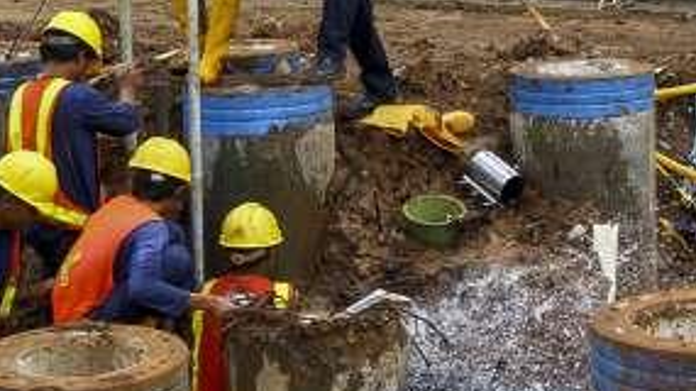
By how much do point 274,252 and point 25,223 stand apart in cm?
144

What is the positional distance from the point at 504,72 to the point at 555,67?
1.50 m

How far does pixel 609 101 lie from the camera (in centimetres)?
1010

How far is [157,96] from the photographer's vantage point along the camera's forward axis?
10.3 meters

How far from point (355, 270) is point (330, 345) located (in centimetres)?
204

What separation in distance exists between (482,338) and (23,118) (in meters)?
2.51

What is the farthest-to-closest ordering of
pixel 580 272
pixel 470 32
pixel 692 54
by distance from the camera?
pixel 470 32 → pixel 692 54 → pixel 580 272

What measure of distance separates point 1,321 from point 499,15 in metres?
9.76

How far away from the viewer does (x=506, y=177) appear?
10287 millimetres

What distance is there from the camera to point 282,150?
32.0ft

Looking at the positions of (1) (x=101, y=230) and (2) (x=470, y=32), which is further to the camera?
(2) (x=470, y=32)

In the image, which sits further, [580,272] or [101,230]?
[580,272]

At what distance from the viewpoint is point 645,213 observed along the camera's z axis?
10328 mm

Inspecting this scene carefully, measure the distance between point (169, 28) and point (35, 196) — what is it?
27.8ft

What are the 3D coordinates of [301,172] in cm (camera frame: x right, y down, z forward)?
(-23, -12, 984)

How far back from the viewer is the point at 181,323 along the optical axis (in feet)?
28.8

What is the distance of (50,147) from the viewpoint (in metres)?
9.17

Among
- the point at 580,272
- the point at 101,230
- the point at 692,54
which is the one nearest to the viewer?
the point at 101,230

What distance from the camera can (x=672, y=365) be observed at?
5.82 metres

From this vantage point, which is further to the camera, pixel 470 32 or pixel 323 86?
pixel 470 32

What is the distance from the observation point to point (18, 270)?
900cm

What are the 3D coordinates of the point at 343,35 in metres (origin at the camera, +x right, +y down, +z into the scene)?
(-0.03, -0.88, 10.67)

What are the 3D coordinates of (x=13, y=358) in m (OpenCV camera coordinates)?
(-1.21, 0.59, 7.10)
